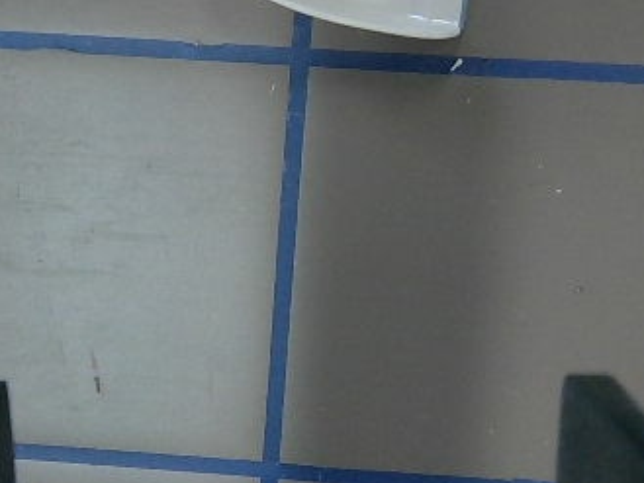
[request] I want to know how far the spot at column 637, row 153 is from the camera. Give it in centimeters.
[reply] 50.5 centimeters
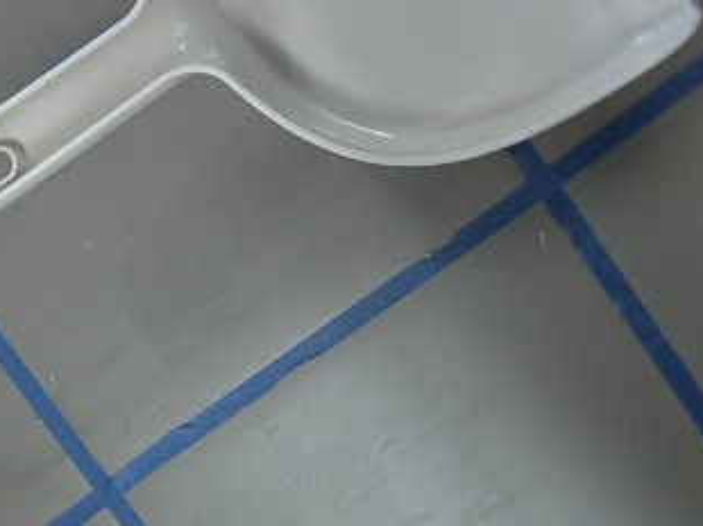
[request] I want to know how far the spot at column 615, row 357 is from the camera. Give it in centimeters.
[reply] 45.9 centimeters
